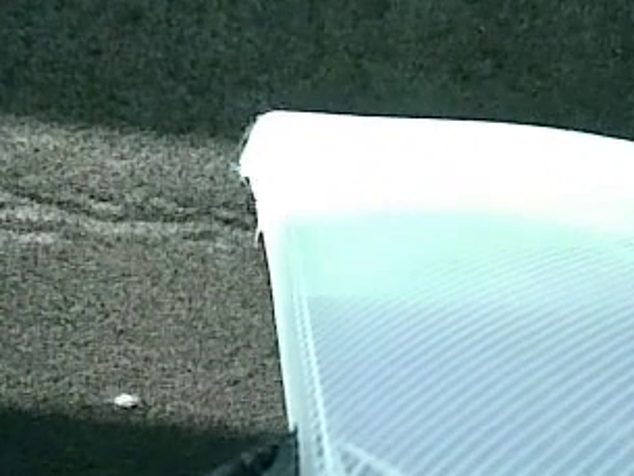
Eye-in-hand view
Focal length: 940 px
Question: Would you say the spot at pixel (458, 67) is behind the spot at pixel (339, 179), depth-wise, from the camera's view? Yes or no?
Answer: Yes.

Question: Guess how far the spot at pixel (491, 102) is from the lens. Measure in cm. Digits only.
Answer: 28.3

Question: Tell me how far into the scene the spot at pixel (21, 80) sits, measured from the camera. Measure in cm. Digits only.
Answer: 27.3

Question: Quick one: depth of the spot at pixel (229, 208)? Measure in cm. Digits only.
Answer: 27.6

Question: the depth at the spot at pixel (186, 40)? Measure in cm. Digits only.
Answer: 27.7

